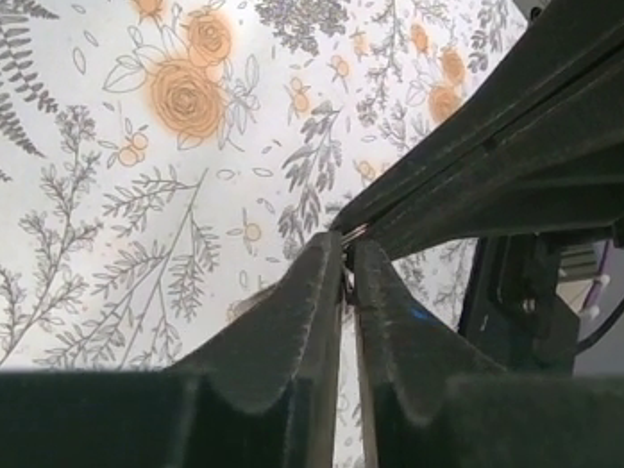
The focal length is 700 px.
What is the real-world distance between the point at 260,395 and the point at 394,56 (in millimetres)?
434

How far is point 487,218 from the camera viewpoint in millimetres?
165

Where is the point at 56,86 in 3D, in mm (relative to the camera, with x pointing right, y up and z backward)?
(-114, 66, -315)

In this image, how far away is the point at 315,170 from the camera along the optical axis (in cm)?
41.0

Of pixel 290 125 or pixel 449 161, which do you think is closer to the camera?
pixel 449 161

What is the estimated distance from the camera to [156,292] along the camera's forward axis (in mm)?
331

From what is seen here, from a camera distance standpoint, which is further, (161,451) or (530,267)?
(530,267)

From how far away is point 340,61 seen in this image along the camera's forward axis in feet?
1.45

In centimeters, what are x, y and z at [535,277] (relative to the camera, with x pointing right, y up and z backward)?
(17.0, -3.3, -53.0)

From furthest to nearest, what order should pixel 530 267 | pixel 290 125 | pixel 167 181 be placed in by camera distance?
pixel 530 267 → pixel 290 125 → pixel 167 181

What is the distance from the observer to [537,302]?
525 mm

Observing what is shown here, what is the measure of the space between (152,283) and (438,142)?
0.706ft

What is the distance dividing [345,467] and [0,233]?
213 mm

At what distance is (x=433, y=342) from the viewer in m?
0.09

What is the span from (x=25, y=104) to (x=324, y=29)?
0.20m

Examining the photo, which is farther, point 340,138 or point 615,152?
point 340,138

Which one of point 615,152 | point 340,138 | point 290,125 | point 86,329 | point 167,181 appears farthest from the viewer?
point 340,138

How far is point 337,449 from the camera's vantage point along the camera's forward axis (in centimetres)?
38.3

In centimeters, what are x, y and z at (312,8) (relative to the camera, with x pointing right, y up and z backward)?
(0.0, 14.3, -43.3)

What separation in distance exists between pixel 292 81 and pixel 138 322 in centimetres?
16.9

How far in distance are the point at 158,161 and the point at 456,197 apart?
0.744 ft

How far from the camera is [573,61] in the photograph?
0.13 m

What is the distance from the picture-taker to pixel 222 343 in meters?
0.09
